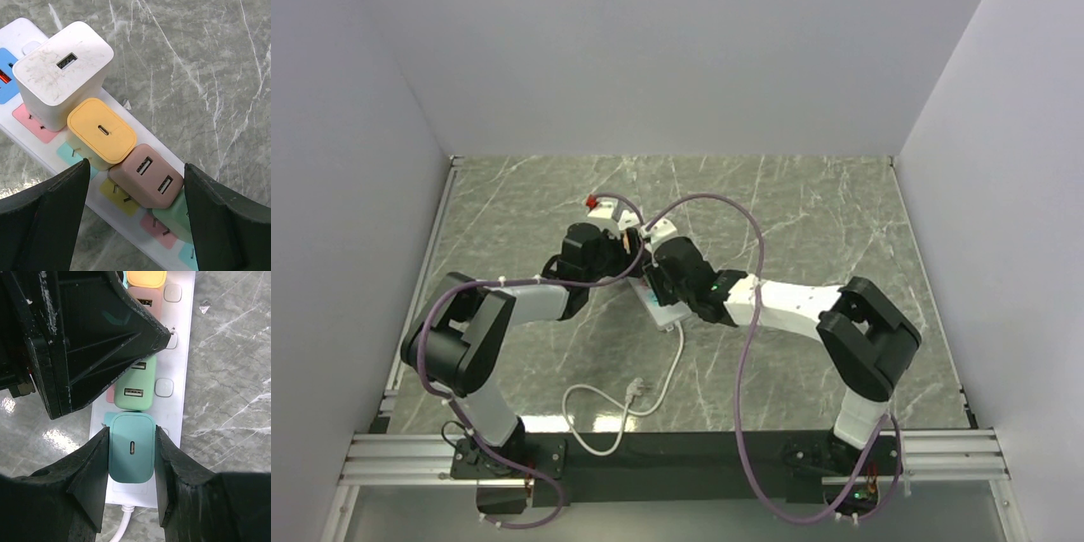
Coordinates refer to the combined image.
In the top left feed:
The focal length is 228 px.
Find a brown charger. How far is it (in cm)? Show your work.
Location: (146, 182)
Edges: (125, 158), (174, 200)
Size in pixels = sqrt((174 - 125)**2 + (200 - 158)**2) = 65 px
True size ~ 4.0 cm
Depth = focal length * true size / size in pixels = 228 * 4.0 / 65 = 14.0 cm
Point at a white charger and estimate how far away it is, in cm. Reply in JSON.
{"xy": [62, 72], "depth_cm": 12.5}
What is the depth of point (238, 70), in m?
0.29
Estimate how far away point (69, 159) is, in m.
0.17
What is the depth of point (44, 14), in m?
0.22
